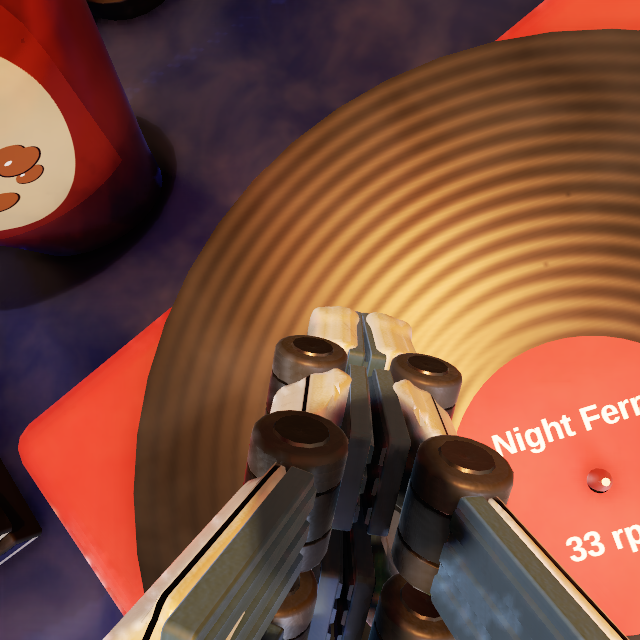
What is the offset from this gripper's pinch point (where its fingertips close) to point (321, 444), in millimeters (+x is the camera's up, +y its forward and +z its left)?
(7, -57, 6)

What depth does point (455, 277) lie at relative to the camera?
20.3 centimetres

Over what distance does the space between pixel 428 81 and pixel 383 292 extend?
0.08 meters

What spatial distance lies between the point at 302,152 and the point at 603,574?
0.17 m

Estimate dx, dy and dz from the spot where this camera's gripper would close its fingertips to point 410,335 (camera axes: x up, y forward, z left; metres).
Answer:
(0.022, 0.000, -0.015)

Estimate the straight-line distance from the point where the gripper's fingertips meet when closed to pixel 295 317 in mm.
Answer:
68

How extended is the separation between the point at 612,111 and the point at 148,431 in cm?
18.9

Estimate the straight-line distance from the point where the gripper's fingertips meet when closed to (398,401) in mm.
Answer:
39

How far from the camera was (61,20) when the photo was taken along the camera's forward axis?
0.18 m

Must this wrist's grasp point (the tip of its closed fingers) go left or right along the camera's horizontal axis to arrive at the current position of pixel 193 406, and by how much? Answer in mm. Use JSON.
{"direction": "left", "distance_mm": 49}

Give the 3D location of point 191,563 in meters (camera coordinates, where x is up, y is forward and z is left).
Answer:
(-0.026, 0.065, 0.014)

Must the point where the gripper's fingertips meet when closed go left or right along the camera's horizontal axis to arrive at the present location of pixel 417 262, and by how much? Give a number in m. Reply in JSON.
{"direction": "right", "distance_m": 0.026}

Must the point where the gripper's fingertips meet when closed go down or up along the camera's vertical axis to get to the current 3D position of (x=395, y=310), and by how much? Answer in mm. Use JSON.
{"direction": "up", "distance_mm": 29}

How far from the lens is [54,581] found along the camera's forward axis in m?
0.30

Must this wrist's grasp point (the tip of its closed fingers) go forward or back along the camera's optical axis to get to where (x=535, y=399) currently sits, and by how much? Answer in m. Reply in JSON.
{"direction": "forward", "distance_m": 0.048}

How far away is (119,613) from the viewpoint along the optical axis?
0.955ft

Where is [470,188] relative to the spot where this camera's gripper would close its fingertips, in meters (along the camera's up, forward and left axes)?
(0.070, 0.060, -0.044)

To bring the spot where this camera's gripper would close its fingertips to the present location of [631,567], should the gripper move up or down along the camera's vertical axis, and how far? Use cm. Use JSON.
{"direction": "down", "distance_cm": 4.9}

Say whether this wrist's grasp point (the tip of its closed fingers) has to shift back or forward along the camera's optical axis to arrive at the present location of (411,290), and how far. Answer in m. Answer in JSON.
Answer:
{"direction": "forward", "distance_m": 0.058}

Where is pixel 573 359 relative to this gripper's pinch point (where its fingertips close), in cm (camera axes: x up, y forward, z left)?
(1.3, 4.8, -7.4)
